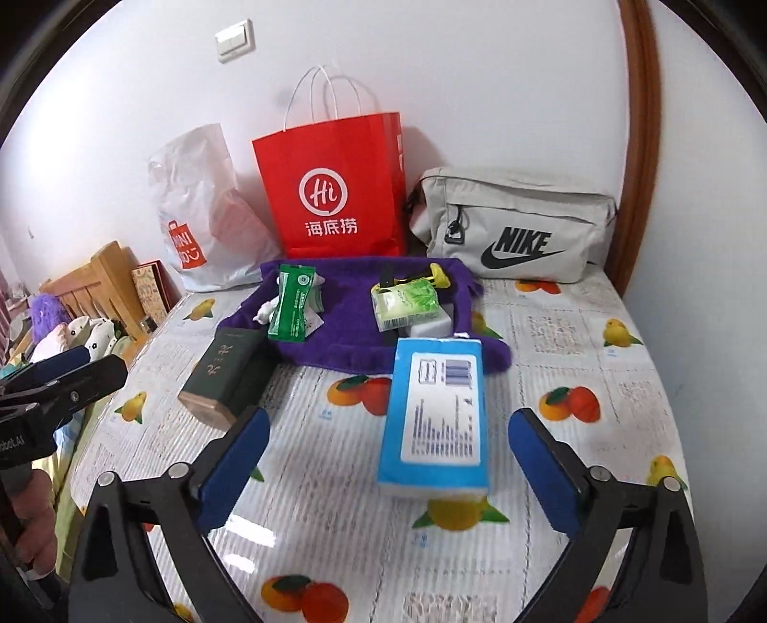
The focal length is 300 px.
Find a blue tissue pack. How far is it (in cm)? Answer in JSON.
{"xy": [435, 433], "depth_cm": 23.0}
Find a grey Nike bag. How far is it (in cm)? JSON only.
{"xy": [507, 224], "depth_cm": 41.2}
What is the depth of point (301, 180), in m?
0.428
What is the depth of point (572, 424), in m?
0.270
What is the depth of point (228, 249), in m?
0.462
